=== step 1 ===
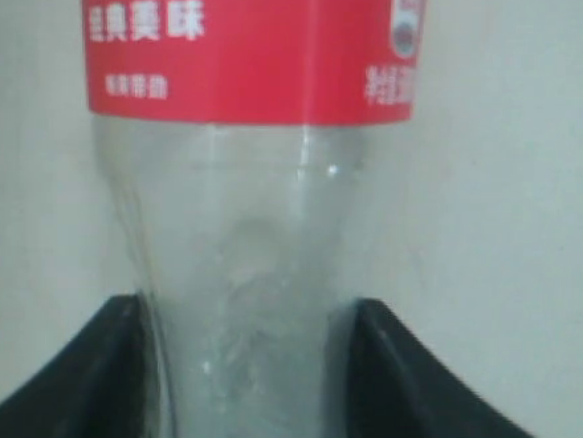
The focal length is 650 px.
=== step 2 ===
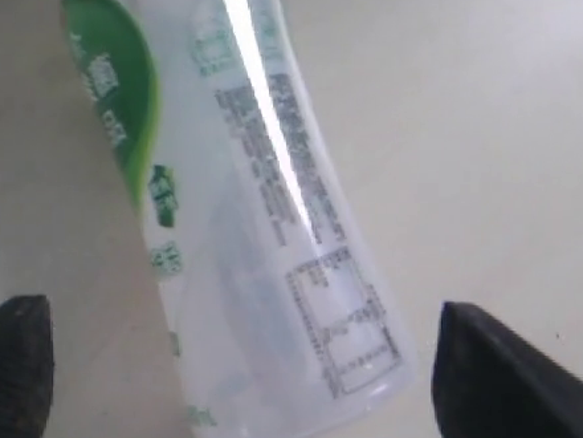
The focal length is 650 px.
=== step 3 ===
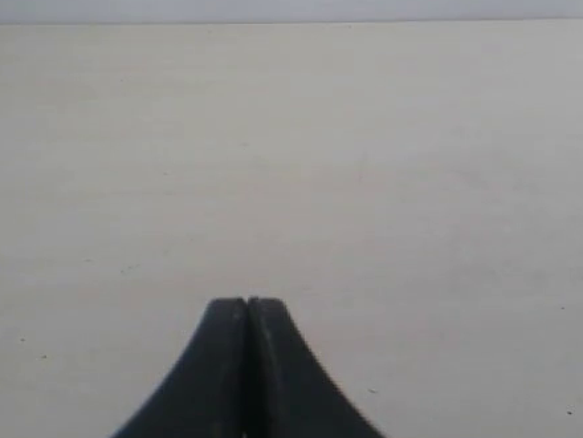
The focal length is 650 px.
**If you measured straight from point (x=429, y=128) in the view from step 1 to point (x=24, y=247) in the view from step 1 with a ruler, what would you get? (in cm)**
Straight line: 10.4 centimetres.

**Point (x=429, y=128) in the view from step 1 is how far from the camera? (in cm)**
Roughly 14.4 centimetres from the viewpoint.

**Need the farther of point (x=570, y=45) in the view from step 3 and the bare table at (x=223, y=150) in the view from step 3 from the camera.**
That would be point (x=570, y=45) in the view from step 3.

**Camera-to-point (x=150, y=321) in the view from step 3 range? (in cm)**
34.8 centimetres, roughly.

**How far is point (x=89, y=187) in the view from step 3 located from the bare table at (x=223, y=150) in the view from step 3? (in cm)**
Roughly 10.2 centimetres in a straight line.

